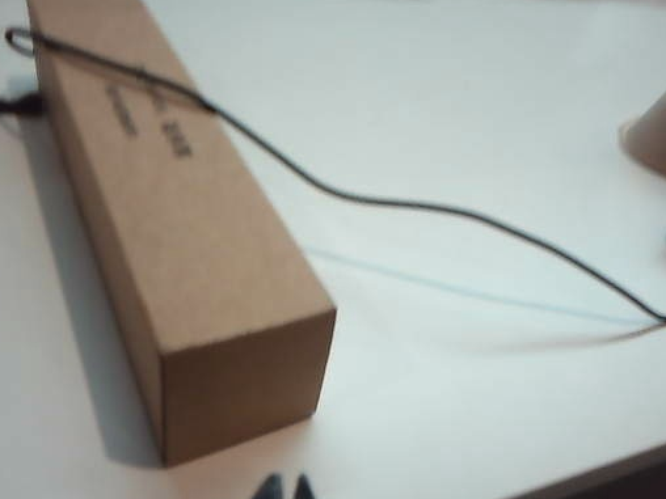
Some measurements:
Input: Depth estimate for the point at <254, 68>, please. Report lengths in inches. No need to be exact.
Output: about 19 in
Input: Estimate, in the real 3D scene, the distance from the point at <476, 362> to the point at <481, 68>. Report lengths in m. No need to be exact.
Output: about 0.38 m
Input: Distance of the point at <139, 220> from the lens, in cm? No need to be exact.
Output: about 23 cm
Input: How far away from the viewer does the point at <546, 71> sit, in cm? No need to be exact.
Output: about 61 cm
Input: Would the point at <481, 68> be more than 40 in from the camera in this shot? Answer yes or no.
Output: no
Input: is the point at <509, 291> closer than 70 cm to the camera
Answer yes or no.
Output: yes
